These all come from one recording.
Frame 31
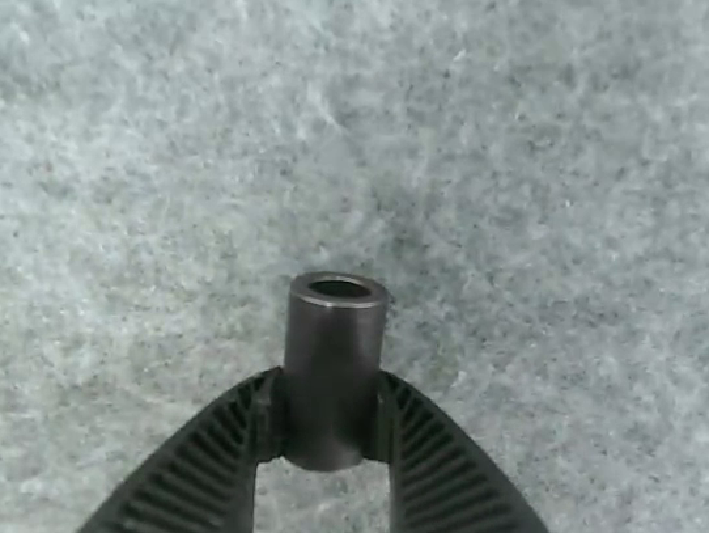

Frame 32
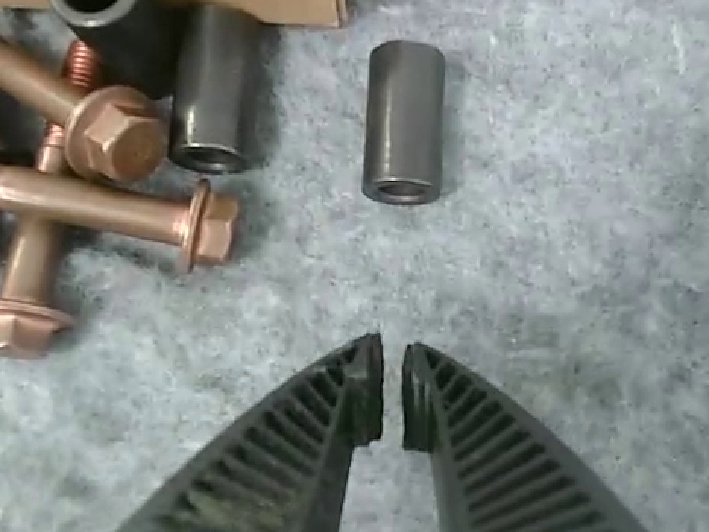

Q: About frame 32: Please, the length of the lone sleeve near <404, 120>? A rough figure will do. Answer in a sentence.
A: I'd put the lone sleeve near <404, 120> at 4 centimetres.
